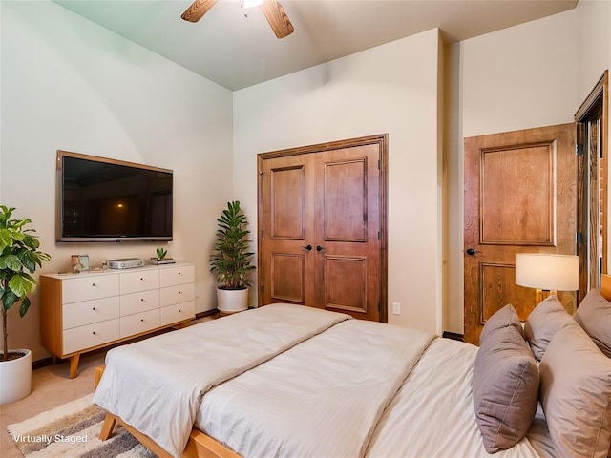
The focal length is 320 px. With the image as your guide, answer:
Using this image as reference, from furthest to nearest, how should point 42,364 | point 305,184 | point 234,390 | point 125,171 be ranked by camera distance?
point 305,184 > point 125,171 > point 42,364 > point 234,390

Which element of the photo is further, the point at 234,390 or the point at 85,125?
the point at 85,125

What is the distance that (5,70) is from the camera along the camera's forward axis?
254cm

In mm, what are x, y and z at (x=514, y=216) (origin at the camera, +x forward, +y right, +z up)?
(3062, 1981, 122)

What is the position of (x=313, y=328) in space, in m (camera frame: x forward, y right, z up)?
(1.98, 0.05, -0.61)

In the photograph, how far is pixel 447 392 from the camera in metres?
1.27

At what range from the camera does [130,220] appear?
10.8 ft

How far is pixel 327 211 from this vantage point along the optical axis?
3820 mm

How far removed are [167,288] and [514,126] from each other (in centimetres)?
375

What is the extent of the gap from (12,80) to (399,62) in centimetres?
345

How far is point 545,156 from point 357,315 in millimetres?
2388

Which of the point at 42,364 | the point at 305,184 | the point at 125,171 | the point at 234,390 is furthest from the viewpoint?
the point at 305,184

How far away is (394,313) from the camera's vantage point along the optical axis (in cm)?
340

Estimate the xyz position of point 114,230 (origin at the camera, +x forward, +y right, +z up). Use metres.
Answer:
(3.15, -1.87, -0.01)

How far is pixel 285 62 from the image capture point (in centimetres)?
381

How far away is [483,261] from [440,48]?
2.19 metres

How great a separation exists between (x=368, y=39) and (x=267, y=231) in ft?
8.21

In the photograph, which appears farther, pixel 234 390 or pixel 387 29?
pixel 387 29

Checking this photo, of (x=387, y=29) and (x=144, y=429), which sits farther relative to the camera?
(x=387, y=29)

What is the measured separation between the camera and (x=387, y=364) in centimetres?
149

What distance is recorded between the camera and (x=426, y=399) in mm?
1222

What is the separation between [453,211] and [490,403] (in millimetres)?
2673

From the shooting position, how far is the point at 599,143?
2.57 metres
